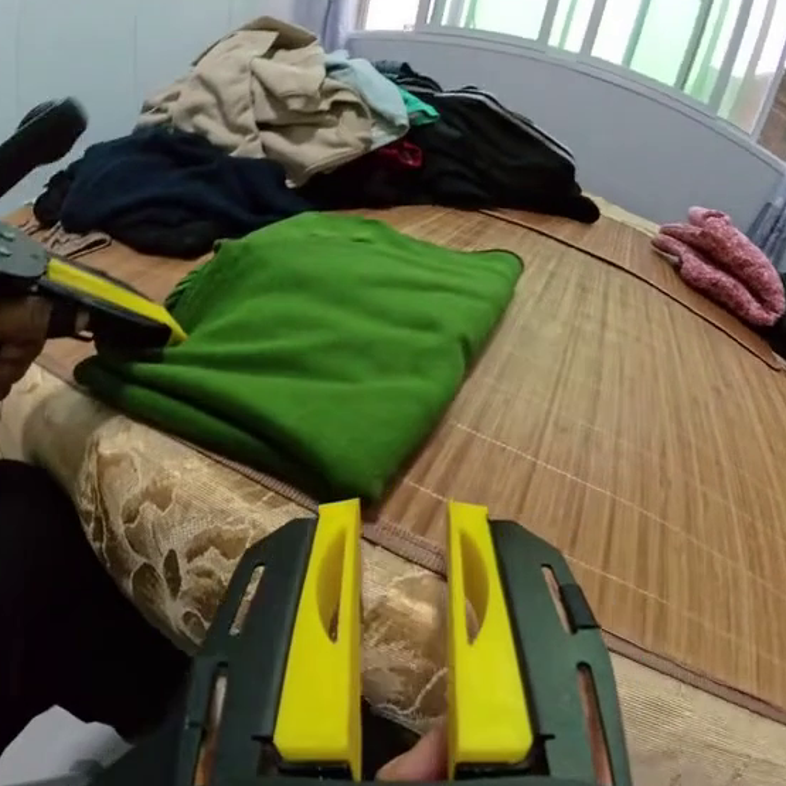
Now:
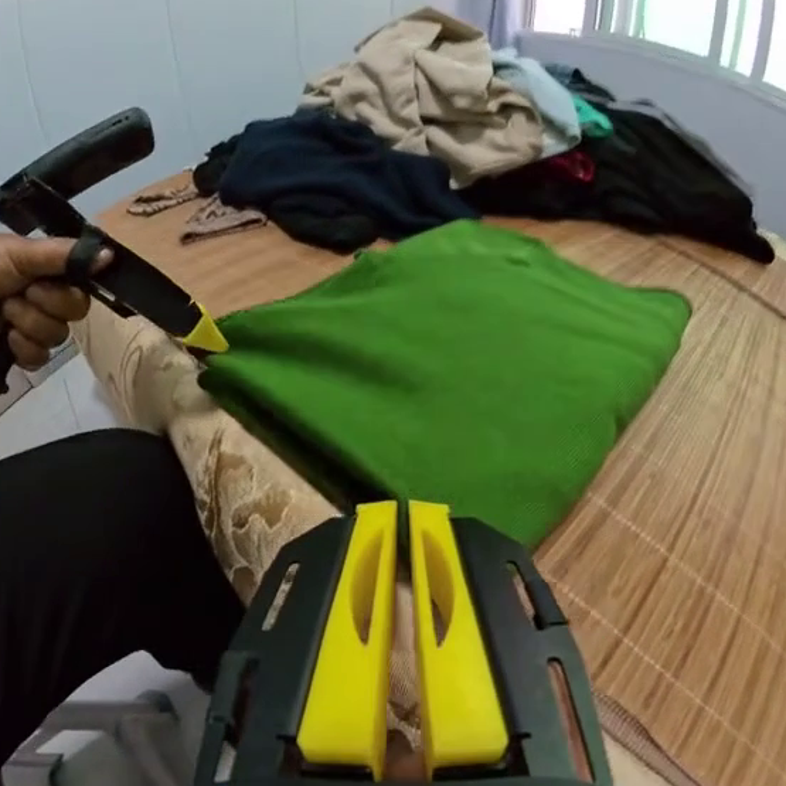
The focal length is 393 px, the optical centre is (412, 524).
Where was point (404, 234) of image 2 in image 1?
[247, 231]
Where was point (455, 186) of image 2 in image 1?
[291, 184]
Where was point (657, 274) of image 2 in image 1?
[488, 241]
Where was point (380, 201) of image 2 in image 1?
[221, 206]
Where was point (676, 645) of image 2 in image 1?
[563, 529]
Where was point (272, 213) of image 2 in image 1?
[116, 231]
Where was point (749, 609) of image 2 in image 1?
[621, 492]
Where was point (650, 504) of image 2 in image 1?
[509, 423]
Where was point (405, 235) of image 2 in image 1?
[249, 231]
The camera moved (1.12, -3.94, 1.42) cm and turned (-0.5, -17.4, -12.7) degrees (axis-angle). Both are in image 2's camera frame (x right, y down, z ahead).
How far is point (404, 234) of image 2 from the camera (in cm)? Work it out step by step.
In image 1: (247, 231)
Lens distortion: too large to triangulate
Depth ≈ 44.0 cm
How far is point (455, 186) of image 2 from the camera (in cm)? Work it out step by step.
In image 1: (291, 184)
Lens distortion: too large to triangulate
Depth ≈ 49.2 cm
